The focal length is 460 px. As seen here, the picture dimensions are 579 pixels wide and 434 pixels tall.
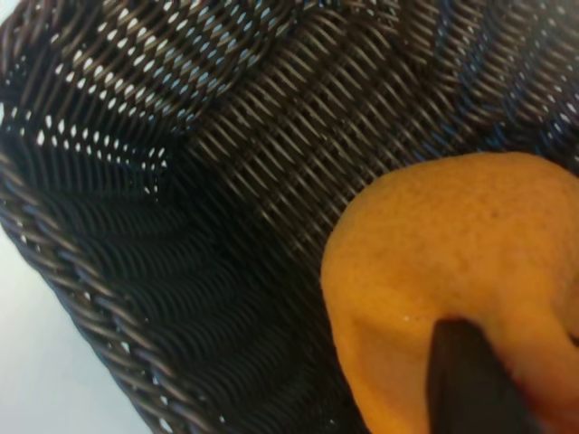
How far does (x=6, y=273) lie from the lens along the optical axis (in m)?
0.25

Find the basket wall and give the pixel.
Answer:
[91, 299]

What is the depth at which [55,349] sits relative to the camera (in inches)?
9.30

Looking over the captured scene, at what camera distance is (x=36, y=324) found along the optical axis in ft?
0.79

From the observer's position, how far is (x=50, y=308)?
24.1 centimetres
